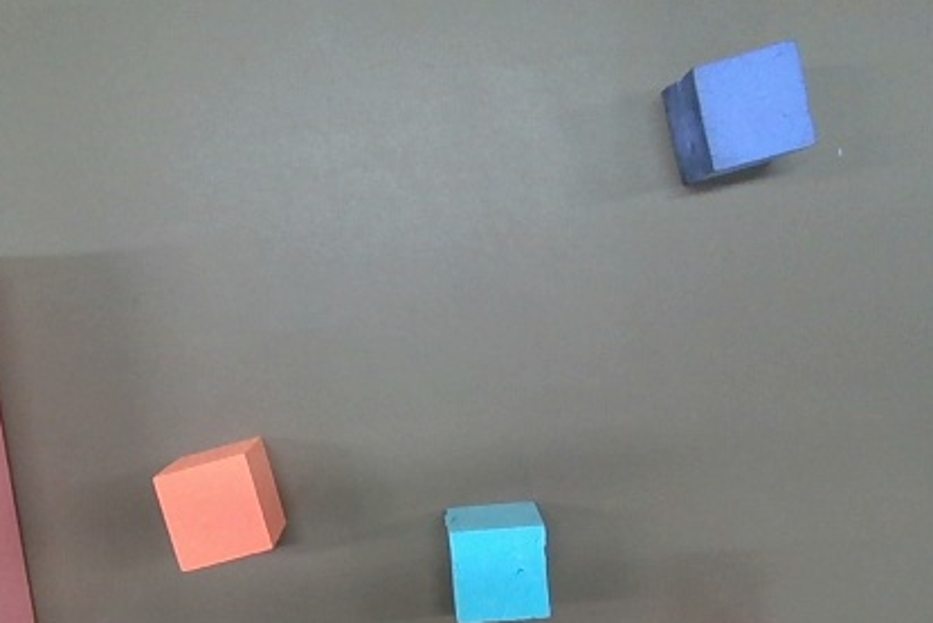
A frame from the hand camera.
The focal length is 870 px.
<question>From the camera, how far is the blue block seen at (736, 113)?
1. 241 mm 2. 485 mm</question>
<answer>2</answer>
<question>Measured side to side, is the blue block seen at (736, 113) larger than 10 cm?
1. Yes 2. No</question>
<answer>2</answer>
